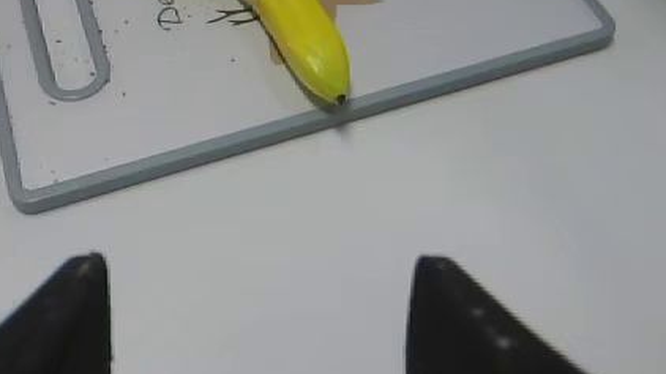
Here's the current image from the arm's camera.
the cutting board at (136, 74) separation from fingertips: 0.322 meters
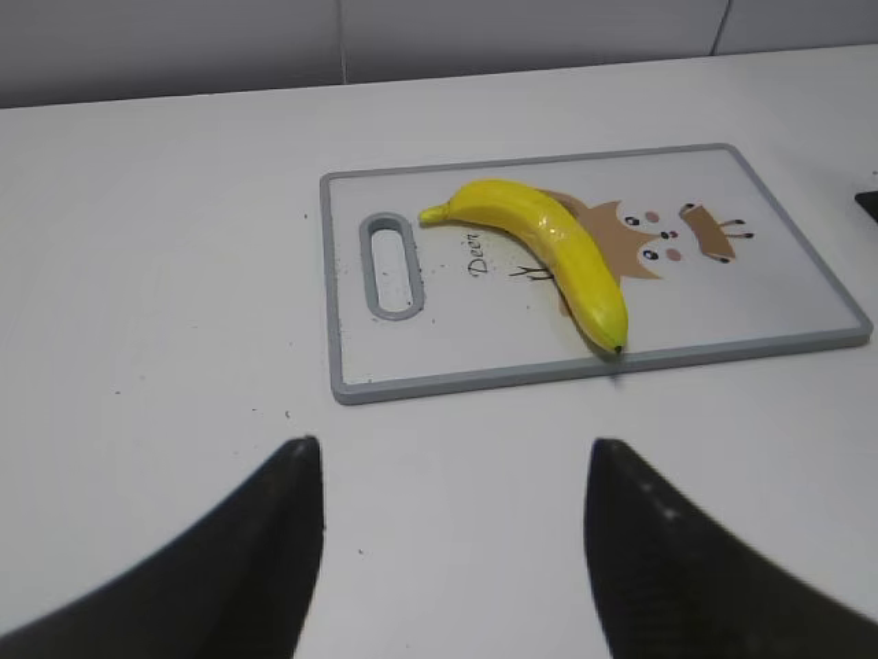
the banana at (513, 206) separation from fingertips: 0.376 meters
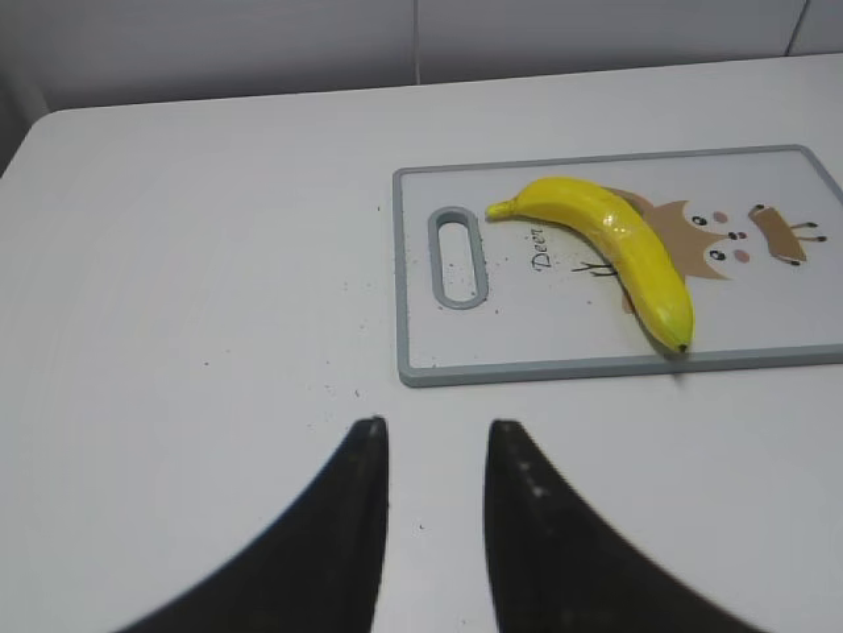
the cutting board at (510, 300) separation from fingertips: 0.335 meters
